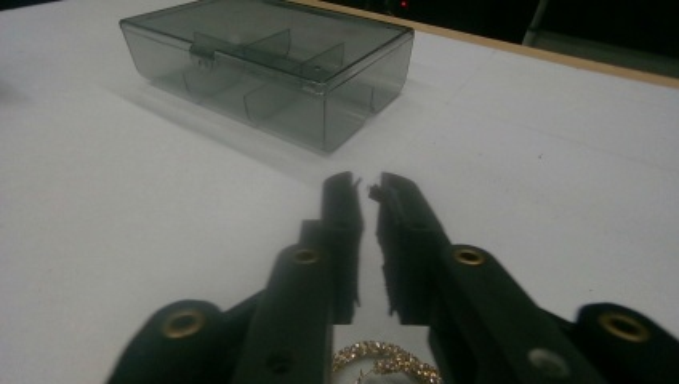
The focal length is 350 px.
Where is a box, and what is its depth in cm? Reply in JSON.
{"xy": [295, 68], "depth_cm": 19.6}
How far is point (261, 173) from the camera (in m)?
0.202
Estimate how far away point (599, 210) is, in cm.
19.3
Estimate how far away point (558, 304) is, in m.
0.146
